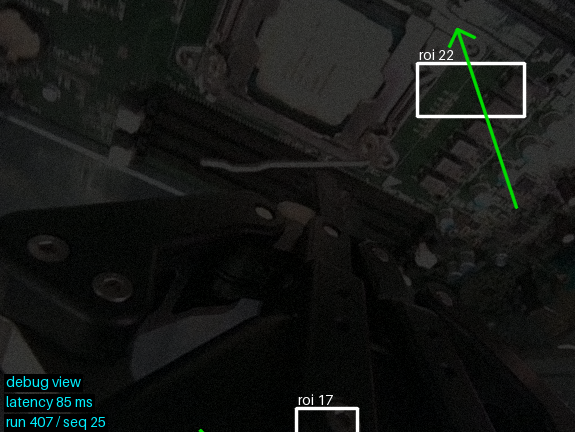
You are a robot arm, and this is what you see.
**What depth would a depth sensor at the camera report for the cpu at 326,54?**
Around 16.7 cm.

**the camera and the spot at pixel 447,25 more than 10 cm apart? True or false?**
True

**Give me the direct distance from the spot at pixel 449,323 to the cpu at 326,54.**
About 10.7 cm apart.

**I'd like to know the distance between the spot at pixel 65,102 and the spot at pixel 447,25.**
Straight line: 16.9 cm.

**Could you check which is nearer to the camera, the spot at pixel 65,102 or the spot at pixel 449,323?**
The spot at pixel 449,323, by the look of it.

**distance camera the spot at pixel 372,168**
About 20.7 cm.

